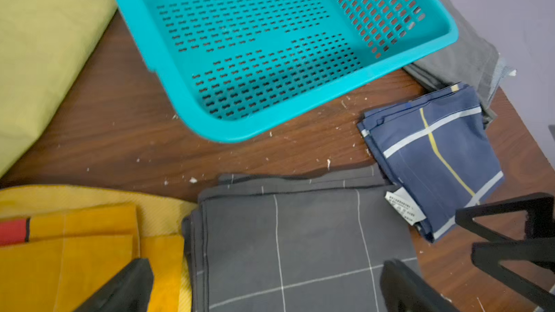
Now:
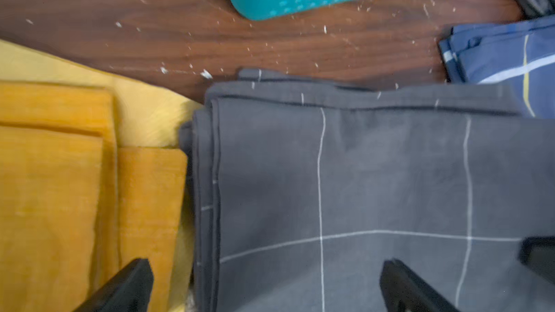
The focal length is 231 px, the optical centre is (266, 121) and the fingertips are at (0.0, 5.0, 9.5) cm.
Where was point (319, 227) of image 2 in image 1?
[280, 280]
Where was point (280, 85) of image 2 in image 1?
[247, 183]
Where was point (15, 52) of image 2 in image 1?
[83, 191]
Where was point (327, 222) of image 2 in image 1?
[285, 275]
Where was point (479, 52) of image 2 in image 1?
[386, 127]
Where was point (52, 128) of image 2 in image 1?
[104, 233]
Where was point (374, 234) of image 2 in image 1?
[322, 280]
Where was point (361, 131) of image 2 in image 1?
[302, 207]
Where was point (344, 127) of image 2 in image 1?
[290, 206]
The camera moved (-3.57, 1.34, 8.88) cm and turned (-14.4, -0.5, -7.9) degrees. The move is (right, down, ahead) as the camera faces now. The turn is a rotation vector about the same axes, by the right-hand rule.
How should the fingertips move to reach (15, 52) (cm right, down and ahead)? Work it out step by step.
Match in image 1: (83, 191)
Lens distortion: small
Without the rotation = (83, 191) rotated by (14.4, 0.5, 7.9) degrees = (88, 106)
Parallax in x = 88 - 15 = 73 px
Pixels from centre = 88 - 266 = -178 px
Depth = (focal length * move right - pixels from centre * move ahead) / parallax = (231 * (-3.57) - (-178) * 8.88) / 73 = (-824.67 - (-1580.64)) / 73 = 755.97 / 73 = 10.4 cm
Right of the camera: about -11.4 cm
Down from the camera: about -2.9 cm
Offset = (right, down, depth) - fingertips = (-11.4, -2.9, 10.4) - (0.0, 5.0, 9.5) = (-11.4, -7.9, 0.9) cm
Between the fingers? no
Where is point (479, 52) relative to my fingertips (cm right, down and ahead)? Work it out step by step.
Match in image 1: (386, 127)
Lens distortion: small
Without the rotation = (386, 127) rotated by (14.4, 0.5, 7.9) degrees = (393, 85)
Parallax in x = 393 - 479 = -86 px
Pixels from centre = 393 - 266 = 127 px
Depth = (focal length * move right - pixels from centre * move ahead) / parallax = (231 * (-3.57) - 127 * 8.88) / (-86) = (-824.67 - 1127.76) / (-86) = -1952.43 / (-86) = 22.7 cm
Right of the camera: about 21.0 cm
Down from the camera: about -6.4 cm
Offset = (right, down, depth) - fingertips = (21.0, -6.4, 22.7) - (0.0, 5.0, 9.5) = (21.0, -11.4, 13.2) cm
Between the fingers? no
